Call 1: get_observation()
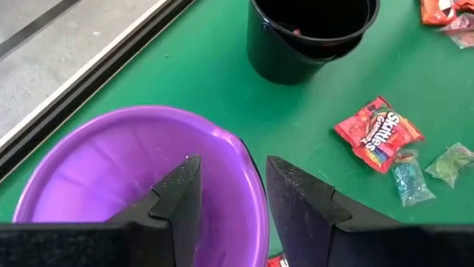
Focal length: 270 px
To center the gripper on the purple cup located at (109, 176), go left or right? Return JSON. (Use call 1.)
{"estimate": "left"}
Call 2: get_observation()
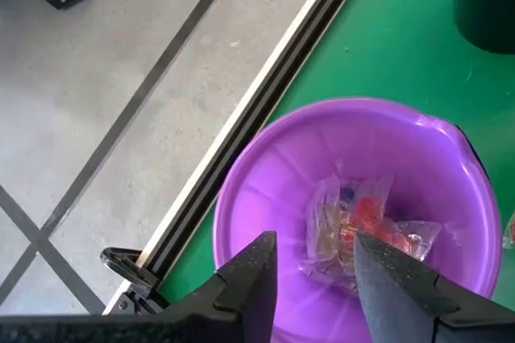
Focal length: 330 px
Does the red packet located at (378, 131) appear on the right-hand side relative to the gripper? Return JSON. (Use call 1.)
{"estimate": true}
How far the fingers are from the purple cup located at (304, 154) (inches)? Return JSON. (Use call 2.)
{"estimate_in": 6.0}
